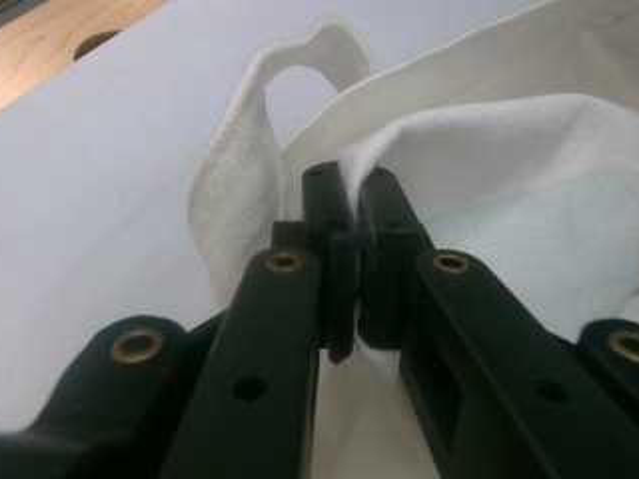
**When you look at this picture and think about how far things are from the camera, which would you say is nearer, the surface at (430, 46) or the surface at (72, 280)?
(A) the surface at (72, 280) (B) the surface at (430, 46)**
A

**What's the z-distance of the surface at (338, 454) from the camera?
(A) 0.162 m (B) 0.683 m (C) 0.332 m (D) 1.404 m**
A

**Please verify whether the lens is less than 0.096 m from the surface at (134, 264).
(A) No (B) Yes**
A

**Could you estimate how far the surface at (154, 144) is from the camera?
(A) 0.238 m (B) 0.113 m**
A

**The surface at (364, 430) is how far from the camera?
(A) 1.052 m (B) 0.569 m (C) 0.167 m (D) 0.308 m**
C

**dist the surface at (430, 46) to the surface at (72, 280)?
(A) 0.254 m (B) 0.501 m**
A

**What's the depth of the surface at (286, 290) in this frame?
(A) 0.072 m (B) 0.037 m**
A

